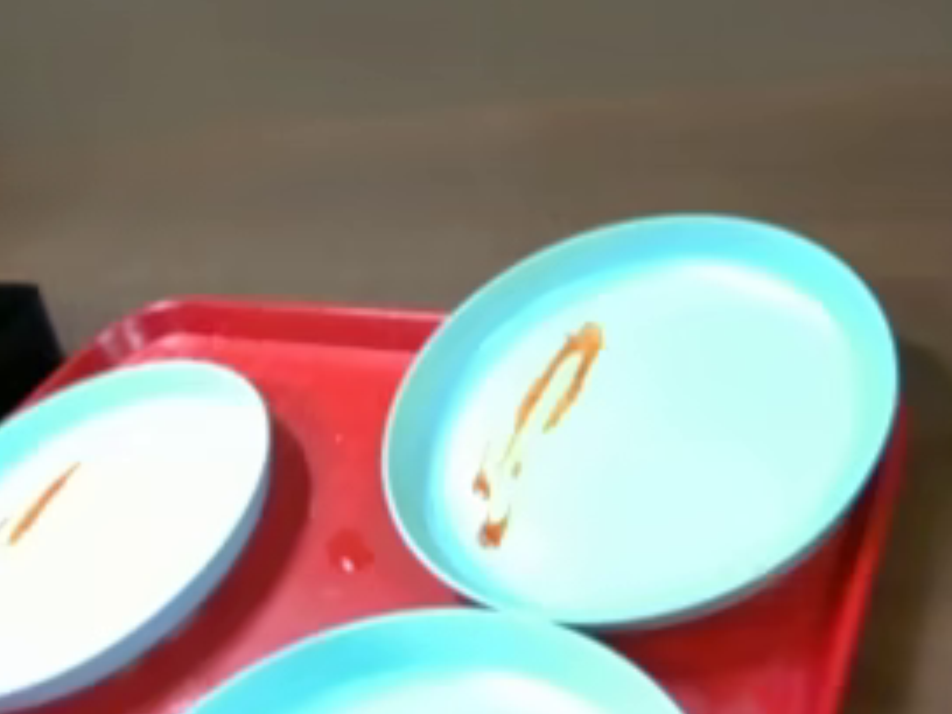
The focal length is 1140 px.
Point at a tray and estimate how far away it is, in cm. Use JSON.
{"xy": [817, 652], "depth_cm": 32.1}
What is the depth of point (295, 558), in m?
0.428
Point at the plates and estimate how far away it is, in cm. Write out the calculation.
Location: (659, 407)
Endpoints: (406, 542), (879, 305)
Apparent span = √((879 - 406)² + (542 - 305)²) = 529 px
True span ≈ 18.2 cm
Depth = focal length · true span / apparent span = 1140 · 18.2 / 529 = 39.2 cm
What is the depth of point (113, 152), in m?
0.885
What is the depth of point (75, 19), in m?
0.857
